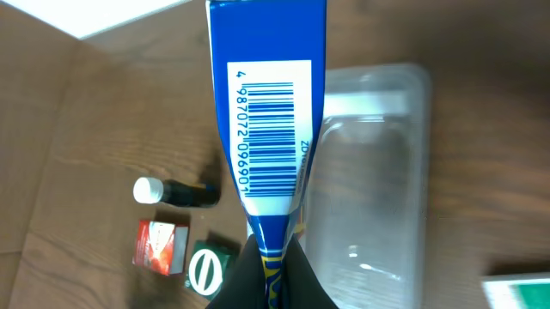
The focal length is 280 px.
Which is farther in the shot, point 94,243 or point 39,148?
point 39,148

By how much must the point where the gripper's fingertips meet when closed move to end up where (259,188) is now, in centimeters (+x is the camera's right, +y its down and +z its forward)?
(-0.3, -2.6, -2.3)

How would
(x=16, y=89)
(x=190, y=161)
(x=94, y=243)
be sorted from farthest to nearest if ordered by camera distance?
(x=16, y=89) → (x=94, y=243) → (x=190, y=161)

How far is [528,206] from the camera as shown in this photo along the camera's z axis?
0.761 feet

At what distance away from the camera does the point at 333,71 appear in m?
0.349

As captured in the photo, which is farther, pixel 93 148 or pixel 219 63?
pixel 93 148

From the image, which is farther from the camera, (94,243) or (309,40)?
(94,243)

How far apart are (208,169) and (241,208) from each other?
0.087 meters

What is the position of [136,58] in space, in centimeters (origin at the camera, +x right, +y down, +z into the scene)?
(-29.3, -20.4, 59.7)

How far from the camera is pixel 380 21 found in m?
0.329

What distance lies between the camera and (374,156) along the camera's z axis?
30.4cm

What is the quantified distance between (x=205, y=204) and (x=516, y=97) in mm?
363

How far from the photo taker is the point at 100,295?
1.663 feet

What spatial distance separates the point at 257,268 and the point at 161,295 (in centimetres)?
43.6

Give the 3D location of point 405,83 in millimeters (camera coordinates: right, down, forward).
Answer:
(144, -76, 302)

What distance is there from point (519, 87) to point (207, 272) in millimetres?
389

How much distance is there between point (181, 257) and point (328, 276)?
221mm

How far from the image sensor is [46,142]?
74.5cm

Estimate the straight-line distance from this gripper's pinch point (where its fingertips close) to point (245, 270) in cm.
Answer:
2.9

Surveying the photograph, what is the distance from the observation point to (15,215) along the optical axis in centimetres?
70.1

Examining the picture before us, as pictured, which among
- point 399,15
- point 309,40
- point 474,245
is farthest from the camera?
point 399,15

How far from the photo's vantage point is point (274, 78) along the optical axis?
69 mm

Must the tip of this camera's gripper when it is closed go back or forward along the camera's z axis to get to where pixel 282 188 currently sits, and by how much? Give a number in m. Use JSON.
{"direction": "back", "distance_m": 0.023}

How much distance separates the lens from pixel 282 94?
0.229 ft

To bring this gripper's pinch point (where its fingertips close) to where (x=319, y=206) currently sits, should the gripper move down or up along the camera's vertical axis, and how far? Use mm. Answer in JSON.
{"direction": "down", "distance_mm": 27}

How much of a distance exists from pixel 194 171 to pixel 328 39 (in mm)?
275

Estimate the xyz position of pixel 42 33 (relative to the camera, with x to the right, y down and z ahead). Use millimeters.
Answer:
(-608, -316, 730)
